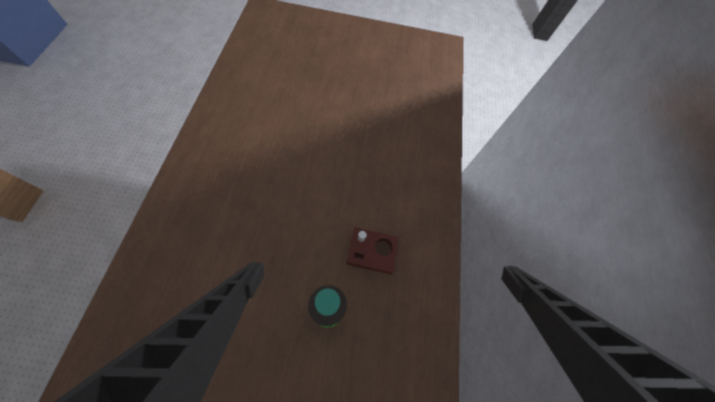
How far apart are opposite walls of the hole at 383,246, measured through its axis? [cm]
roughly 3.3 cm

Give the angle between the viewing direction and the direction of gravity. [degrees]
roughly 25°

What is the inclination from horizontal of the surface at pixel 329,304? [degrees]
roughly 0°

